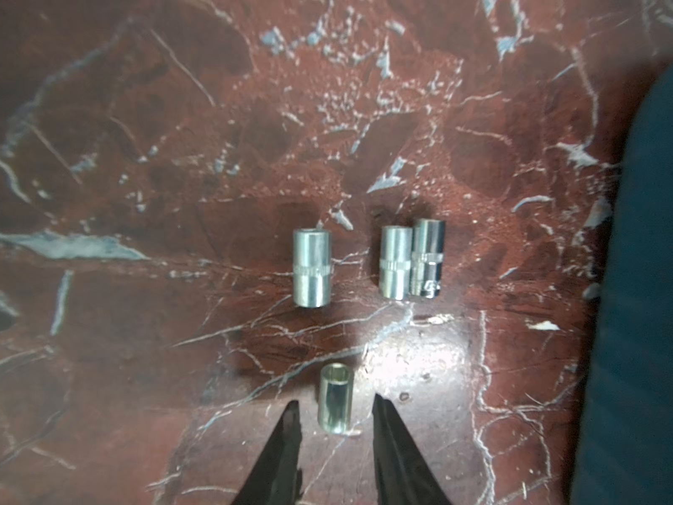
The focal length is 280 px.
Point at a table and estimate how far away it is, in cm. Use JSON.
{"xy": [110, 306], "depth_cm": 9.5}
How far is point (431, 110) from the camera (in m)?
0.101
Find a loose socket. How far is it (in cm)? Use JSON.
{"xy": [335, 404], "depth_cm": 10.1}
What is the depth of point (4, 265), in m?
0.089
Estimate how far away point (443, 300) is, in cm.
11.4
